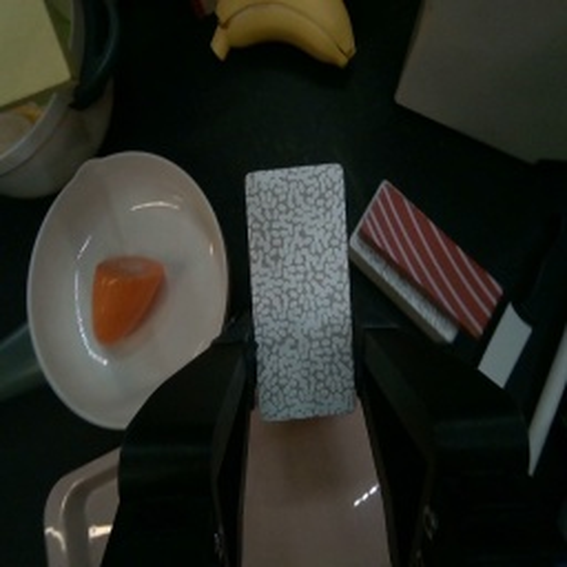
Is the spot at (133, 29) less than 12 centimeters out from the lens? Nope.
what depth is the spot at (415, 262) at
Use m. The camera is 0.192 meters from the spot at (415, 262).
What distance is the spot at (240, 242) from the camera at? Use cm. It's roughly 22.4 centimeters from the lens.
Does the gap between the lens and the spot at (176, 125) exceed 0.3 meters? Nope.
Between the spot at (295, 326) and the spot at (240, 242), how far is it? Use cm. Roughly 11.7 centimeters.
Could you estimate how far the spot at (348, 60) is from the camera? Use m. The depth is 0.227 meters.
